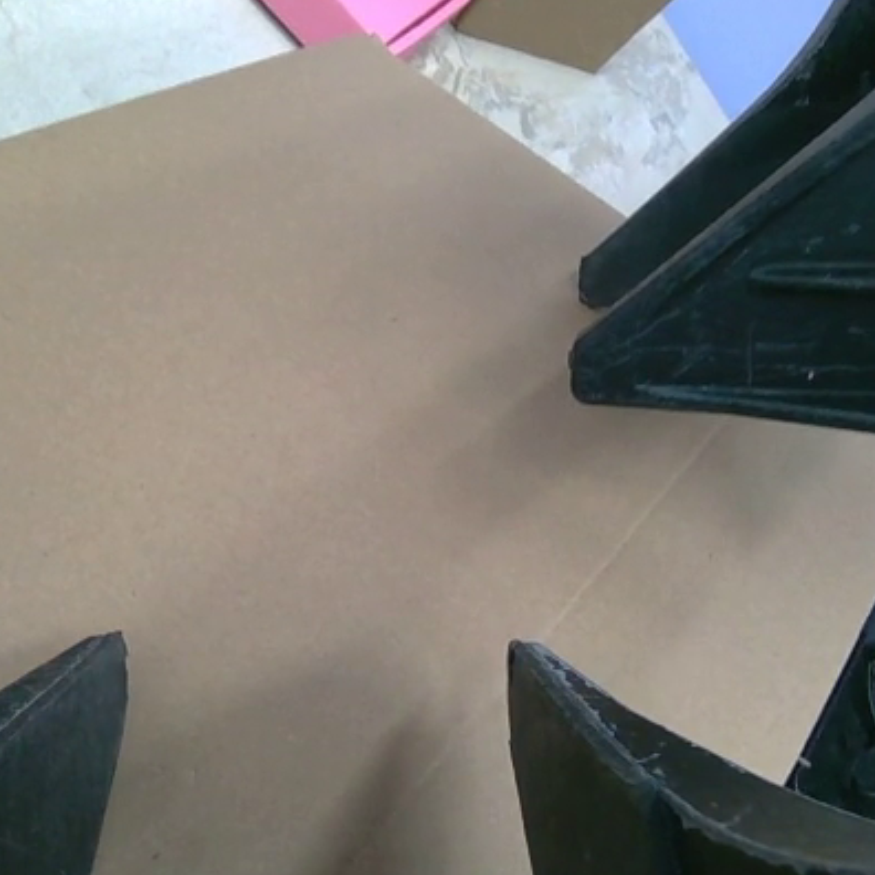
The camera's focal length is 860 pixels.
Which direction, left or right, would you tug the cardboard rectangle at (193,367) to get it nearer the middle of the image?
right
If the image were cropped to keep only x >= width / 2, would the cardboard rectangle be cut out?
yes
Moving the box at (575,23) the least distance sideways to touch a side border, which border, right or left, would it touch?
right
